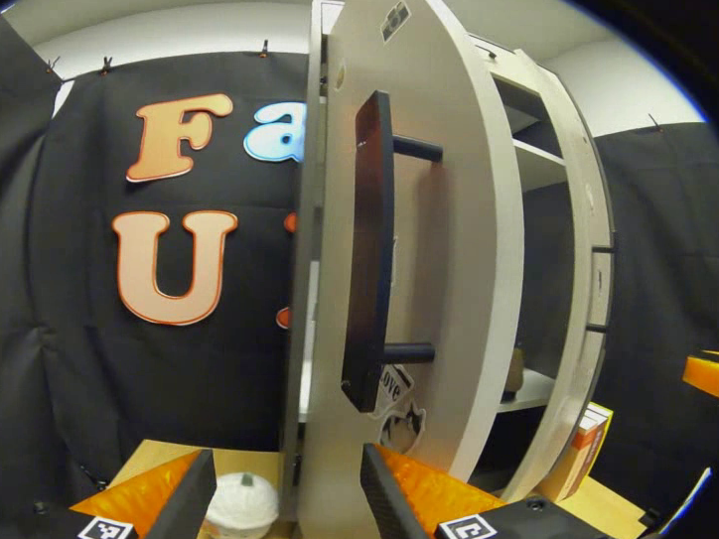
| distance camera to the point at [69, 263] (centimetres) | 56.4 |
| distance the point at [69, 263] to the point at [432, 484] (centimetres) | 90.9 |
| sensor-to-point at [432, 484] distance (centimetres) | 9.3 |
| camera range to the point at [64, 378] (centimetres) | 51.3 |
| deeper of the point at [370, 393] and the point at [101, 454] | point at [101, 454] |
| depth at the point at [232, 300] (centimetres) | 67.9 |
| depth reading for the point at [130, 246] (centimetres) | 61.1 |
